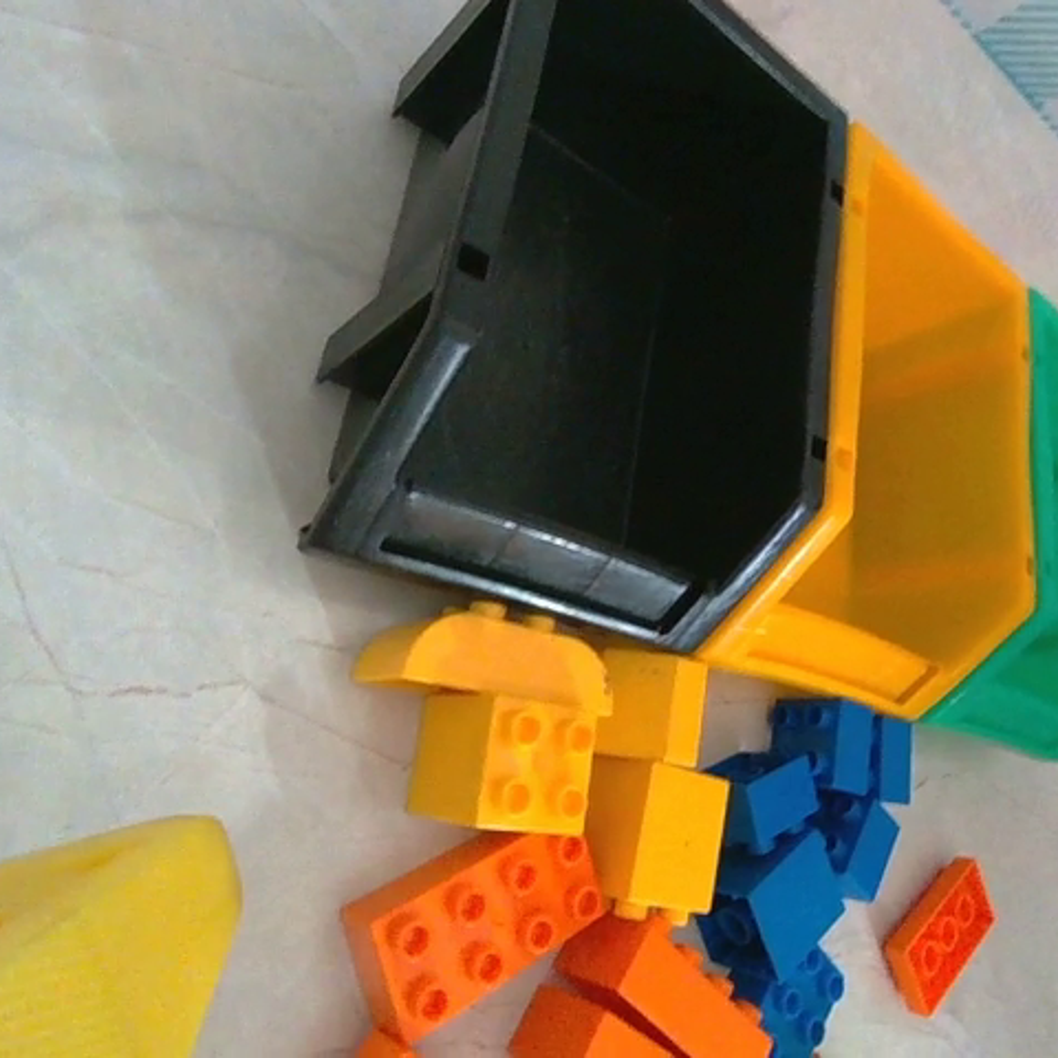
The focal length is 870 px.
Width-wise, the yellow brick at (503, 761) comes in at 3.1cm.
The actual length of the orange brick at (455, 926) is close to 6.5cm.
The estimated depth of the black bin at (580, 364) from the camera is 29.1cm.
From one end to the other, the yellow brick at (503, 761) is roughly 4.6cm.
The estimated distance from the black bin at (580, 364) to the yellow-orange bin at (909, 578) is 15.6cm.
